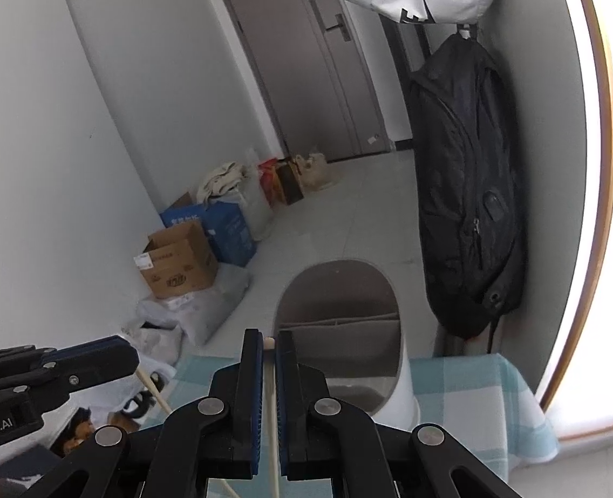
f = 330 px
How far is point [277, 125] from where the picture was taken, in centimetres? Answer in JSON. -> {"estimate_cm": 251.6}
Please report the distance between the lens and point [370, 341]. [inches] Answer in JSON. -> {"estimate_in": 10.0}
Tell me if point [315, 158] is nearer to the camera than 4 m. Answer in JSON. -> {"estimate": true}
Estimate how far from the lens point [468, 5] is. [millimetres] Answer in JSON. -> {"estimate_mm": 269}
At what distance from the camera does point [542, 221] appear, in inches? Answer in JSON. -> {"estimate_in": 13.3}
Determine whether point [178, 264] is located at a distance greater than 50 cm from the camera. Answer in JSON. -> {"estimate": true}
